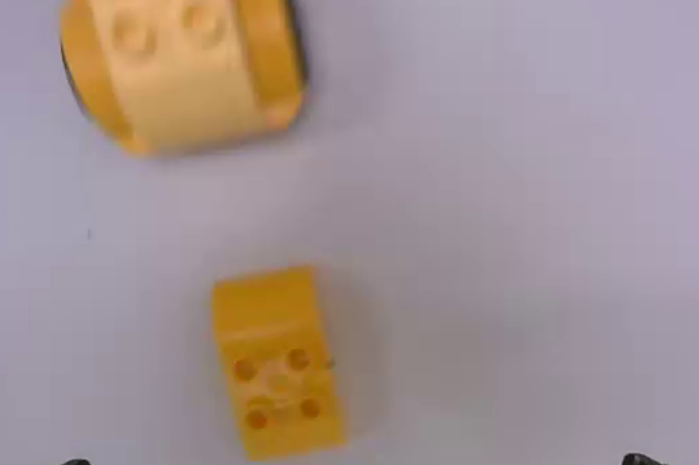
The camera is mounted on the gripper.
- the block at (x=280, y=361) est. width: 1.2 in
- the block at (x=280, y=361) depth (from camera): 6.0 in
